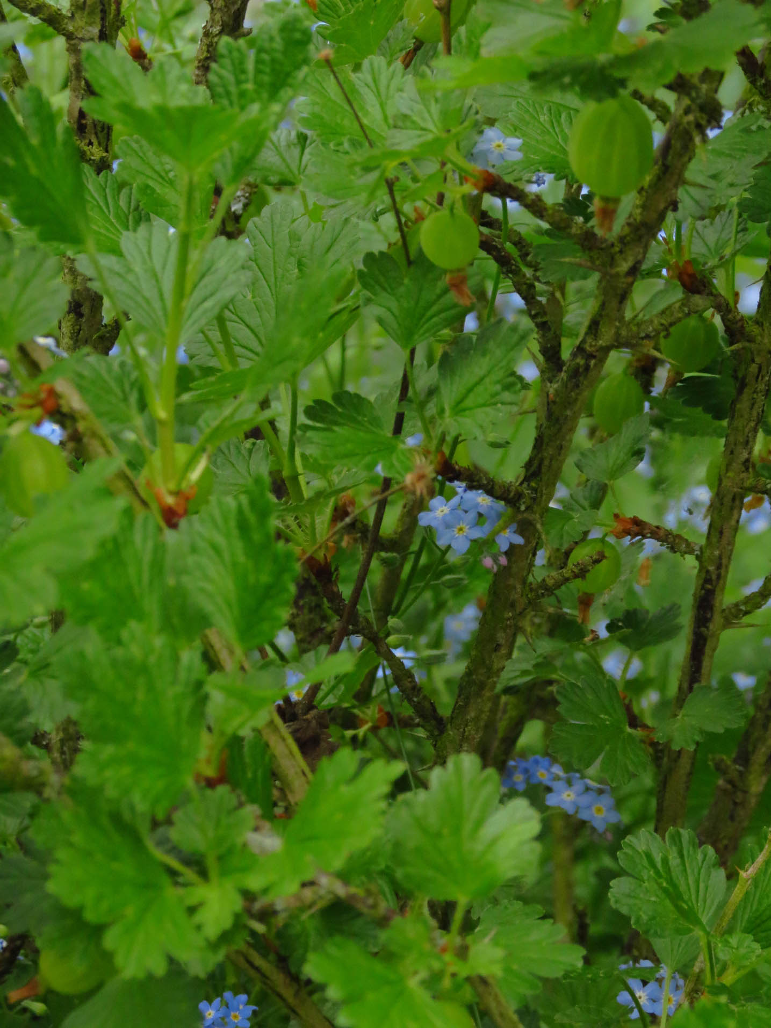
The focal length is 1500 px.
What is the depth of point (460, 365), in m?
0.259
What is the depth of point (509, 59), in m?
0.211
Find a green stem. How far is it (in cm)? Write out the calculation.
Location: (175, 340)
Edge pixels: (166, 485), (187, 177)
Apparent size = √((187 − 166)² + (485 − 177)²) = 309 px
Physical size ≈ 4.5 cm
Depth = focal length × physical size / apparent size = 1500 × 4.5 / 309 = 21.8 cm
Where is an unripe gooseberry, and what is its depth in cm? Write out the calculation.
Location: (611, 146)
Edge pixels: (606, 195), (616, 96)
Apparent size = √((616 − 606)² + (195 − 96)²) = 100 px
Physical size ≈ 1.6 cm
Depth = focal length × physical size / apparent size = 1500 × 1.6 / 100 = 24.0 cm
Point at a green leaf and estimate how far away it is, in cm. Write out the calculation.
Location: (136, 717)
Edge pixels: (121, 632), (160, 815)
Apparent size = √((160 − 121)² + (815 − 632)²) = 187 px
Physical size ≈ 2.5 cm
Depth = focal length × physical size / apparent size = 1500 × 2.5 / 187 = 20.1 cm
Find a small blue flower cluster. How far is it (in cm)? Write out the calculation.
Location: (563, 790)
Edge pixels: (507, 764), (620, 816)
Apparent size = √((620 − 507)² + (816 − 764)²) = 124 px
Physical size ≈ 3.0 cm
Depth = focal length × physical size / apparent size = 1500 × 3.0 / 124 = 36.3 cm
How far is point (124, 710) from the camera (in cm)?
19.7
